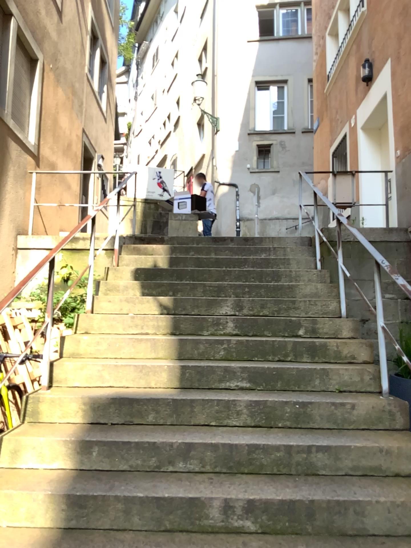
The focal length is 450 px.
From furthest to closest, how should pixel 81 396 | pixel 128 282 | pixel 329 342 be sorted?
pixel 128 282 → pixel 329 342 → pixel 81 396

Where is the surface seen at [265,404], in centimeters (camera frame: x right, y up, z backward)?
(37, -84, -288)

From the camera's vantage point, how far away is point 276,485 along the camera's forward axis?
2.28 m

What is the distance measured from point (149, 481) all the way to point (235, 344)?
4.50ft

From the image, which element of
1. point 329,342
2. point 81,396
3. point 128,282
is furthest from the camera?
point 128,282

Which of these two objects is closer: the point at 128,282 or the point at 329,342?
the point at 329,342

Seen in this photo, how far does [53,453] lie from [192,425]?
80 centimetres

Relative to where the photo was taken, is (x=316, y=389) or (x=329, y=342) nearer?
(x=316, y=389)

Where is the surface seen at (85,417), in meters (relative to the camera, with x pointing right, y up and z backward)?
(-0.74, -0.89, -2.79)

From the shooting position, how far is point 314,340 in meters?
3.53

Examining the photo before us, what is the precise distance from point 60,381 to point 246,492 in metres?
1.53

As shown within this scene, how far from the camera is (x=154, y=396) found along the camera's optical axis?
2.95m

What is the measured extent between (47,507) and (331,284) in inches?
129

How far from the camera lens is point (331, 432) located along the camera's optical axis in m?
2.66

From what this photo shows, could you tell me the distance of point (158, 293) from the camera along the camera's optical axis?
4.34 meters

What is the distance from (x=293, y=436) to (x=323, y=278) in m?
2.38

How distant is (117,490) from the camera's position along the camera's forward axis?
2207mm

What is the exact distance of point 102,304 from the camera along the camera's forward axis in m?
4.15

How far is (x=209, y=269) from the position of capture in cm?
490

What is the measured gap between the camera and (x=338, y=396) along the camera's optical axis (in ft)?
9.68

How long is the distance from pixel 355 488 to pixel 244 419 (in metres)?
0.74

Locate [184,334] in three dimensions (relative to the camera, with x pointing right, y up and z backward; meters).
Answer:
(-0.18, -0.49, -3.61)
